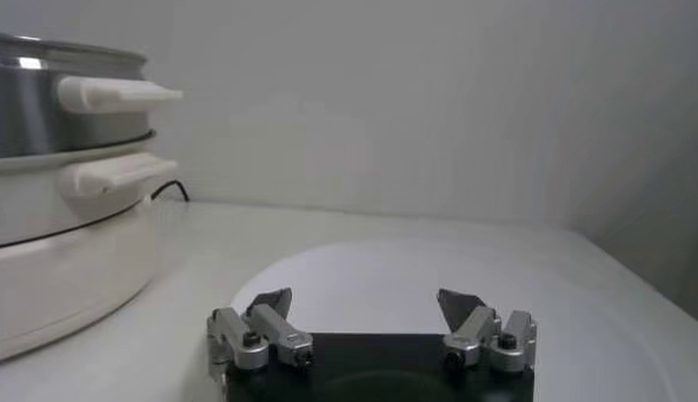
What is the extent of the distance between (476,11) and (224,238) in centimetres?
46.7

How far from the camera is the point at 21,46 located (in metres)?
0.24

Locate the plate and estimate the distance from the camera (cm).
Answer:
[626,342], 28.6 cm

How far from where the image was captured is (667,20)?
517mm

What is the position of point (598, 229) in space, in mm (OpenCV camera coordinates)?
(399, 45, 612)

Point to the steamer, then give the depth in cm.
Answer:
(50, 212), 27.2 cm

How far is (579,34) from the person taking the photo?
53.1 centimetres

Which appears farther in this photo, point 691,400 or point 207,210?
point 207,210

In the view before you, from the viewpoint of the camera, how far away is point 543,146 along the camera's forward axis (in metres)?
0.58

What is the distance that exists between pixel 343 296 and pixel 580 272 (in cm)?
29.9

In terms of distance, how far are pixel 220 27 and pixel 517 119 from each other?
0.47 m

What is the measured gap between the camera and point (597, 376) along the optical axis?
10.81 inches

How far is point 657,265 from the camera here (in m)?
0.62

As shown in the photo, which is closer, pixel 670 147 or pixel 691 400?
pixel 691 400

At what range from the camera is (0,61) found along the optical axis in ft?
0.77

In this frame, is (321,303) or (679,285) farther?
(679,285)

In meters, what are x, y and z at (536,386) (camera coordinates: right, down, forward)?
(0.135, 0.133, 0.274)

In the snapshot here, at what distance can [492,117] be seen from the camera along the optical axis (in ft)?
1.88

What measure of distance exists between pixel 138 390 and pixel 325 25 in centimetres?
50.3
